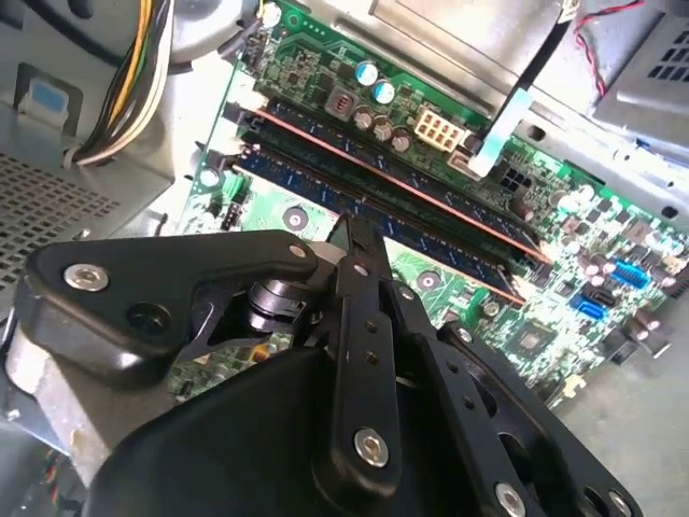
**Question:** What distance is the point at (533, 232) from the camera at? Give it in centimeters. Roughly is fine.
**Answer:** 20

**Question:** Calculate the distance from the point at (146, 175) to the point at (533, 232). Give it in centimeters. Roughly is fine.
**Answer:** 18

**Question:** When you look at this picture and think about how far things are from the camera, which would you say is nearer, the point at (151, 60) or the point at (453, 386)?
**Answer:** point at (453, 386)

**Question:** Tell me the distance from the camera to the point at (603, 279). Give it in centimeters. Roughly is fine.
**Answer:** 21

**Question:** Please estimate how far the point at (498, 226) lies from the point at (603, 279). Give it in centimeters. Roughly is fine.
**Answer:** 7

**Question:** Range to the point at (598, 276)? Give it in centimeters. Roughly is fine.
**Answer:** 21

